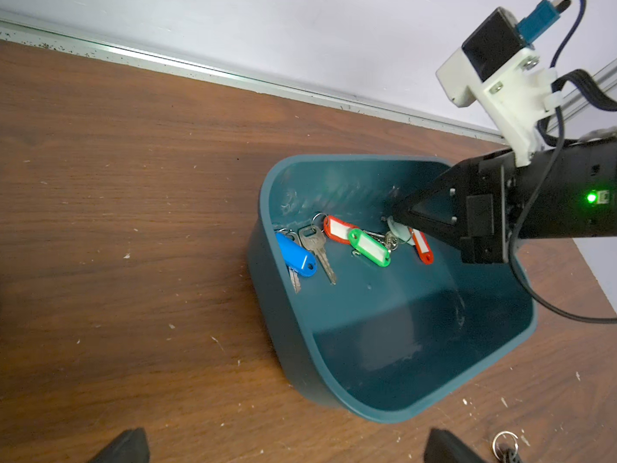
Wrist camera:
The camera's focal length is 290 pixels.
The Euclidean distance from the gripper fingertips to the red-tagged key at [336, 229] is 8.1 inches.
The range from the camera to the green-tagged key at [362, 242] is 10.9 inches.
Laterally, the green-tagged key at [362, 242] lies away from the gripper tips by 3.1 inches to the right.
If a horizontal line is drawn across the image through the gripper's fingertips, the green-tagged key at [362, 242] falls above it.
